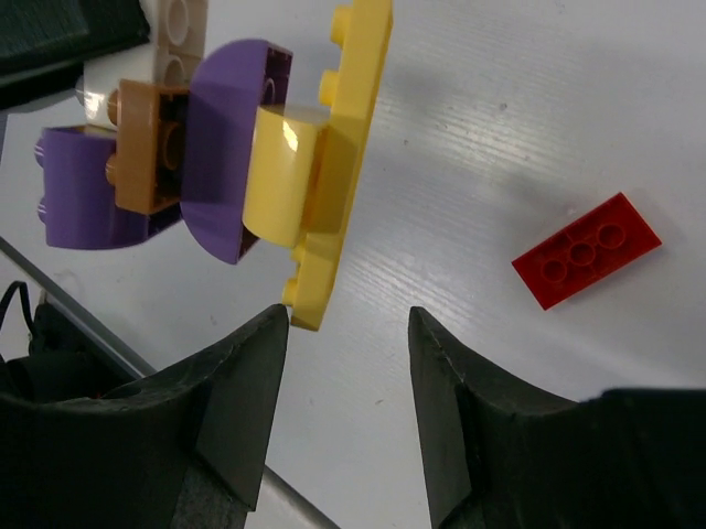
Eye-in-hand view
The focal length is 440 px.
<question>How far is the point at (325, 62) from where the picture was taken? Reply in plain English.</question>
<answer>Around 12.0 inches.</answer>
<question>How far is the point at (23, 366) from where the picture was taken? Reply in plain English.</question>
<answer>Around 15.7 inches.</answer>
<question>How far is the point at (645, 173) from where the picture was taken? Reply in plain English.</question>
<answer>Around 8.8 inches.</answer>
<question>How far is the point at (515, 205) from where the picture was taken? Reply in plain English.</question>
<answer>Around 10.0 inches.</answer>
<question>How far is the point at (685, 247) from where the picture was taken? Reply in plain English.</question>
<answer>Around 8.6 inches.</answer>
